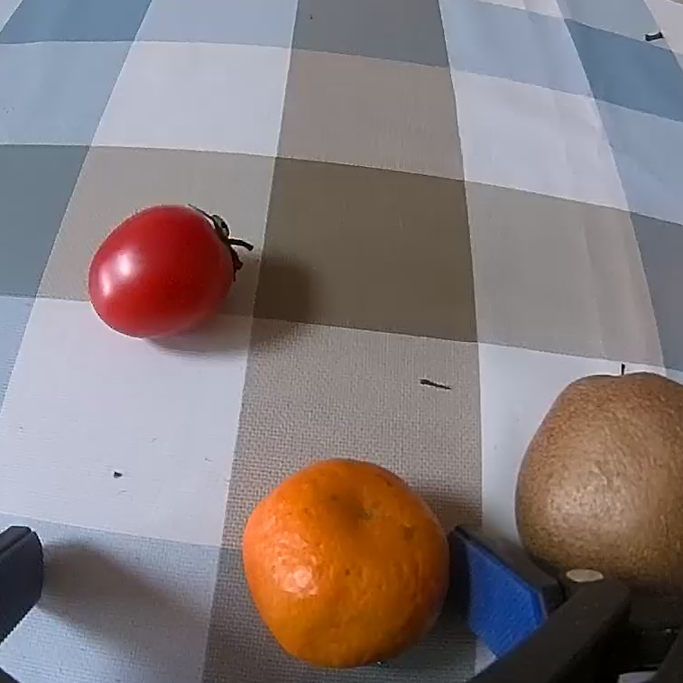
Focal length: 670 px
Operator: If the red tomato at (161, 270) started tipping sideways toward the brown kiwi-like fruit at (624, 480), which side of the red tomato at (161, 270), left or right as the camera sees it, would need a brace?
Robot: Right
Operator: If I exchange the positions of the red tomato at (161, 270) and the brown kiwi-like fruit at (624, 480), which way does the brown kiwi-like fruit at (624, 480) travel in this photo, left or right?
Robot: Left
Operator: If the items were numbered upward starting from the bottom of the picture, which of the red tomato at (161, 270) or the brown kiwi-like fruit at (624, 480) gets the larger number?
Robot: The red tomato
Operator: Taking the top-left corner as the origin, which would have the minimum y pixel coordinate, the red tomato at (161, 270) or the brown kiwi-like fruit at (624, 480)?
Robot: The red tomato
